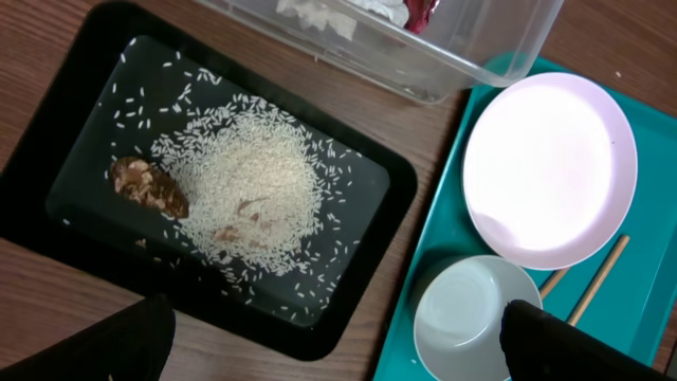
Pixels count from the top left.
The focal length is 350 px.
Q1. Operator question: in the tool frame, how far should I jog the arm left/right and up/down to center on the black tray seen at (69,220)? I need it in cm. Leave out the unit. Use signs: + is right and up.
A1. (-21.7, -6.9)

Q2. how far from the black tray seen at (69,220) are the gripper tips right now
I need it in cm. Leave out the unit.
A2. 28.0

